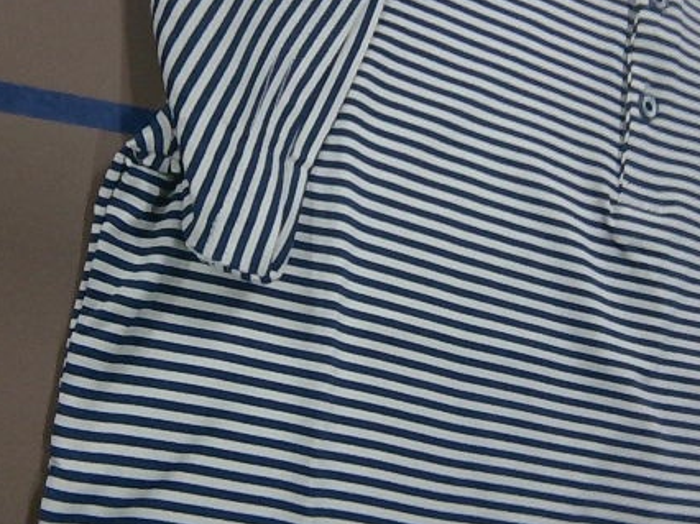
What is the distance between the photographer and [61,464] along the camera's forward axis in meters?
0.234

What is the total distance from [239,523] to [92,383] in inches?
2.63

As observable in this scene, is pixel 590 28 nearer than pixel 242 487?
No

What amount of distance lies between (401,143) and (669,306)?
14.1cm

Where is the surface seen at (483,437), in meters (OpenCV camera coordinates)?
(0.050, 0.066, 0.296)

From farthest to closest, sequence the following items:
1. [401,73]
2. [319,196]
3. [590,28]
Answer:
[590,28], [401,73], [319,196]

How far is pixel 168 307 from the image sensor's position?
0.824 ft

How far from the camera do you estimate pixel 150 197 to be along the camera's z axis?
0.822ft

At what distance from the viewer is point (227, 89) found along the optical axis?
254 millimetres

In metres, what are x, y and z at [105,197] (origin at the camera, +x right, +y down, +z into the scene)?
(-0.080, -0.021, 0.246)

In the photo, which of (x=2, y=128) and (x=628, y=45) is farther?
(x=628, y=45)

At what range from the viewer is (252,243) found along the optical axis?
0.248 meters

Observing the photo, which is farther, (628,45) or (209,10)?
(628,45)

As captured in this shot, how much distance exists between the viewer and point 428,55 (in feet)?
0.995

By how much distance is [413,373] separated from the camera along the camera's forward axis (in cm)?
28.6

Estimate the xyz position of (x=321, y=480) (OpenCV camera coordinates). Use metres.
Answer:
(-0.010, 0.075, 0.267)

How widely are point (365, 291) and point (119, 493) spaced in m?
0.108

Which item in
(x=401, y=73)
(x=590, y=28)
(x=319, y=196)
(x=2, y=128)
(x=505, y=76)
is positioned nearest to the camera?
(x=2, y=128)

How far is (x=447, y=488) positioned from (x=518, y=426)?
0.038m

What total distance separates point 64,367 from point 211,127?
0.294ft

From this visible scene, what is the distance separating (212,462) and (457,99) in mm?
167

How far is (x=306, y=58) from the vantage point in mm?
274

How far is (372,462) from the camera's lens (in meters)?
0.276
